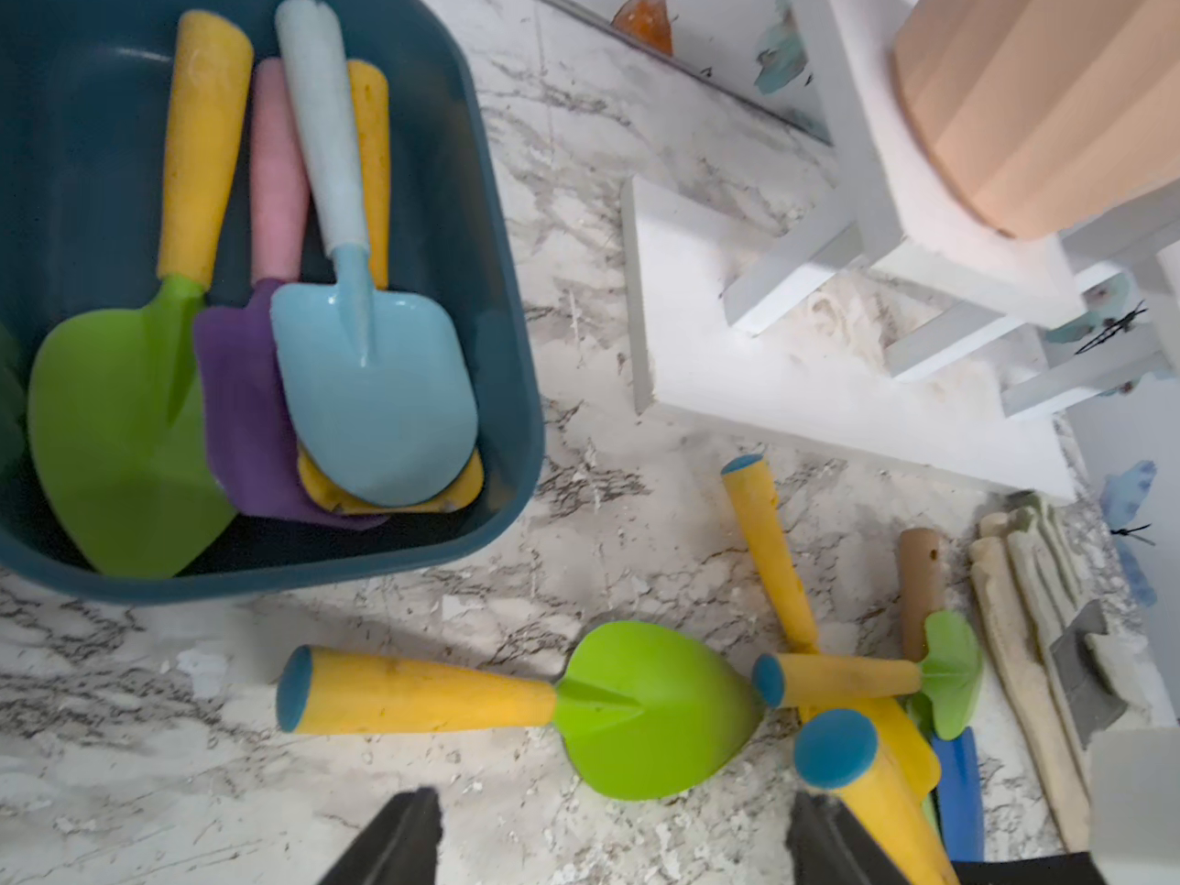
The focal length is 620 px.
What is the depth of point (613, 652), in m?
0.284
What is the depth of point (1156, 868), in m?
0.103
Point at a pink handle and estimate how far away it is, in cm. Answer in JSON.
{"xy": [278, 168], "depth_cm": 25.4}
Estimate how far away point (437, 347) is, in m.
0.259
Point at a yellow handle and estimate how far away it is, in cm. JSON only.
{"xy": [211, 71], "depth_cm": 23.7}
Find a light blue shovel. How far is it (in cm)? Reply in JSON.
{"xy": [381, 400], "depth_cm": 24.2}
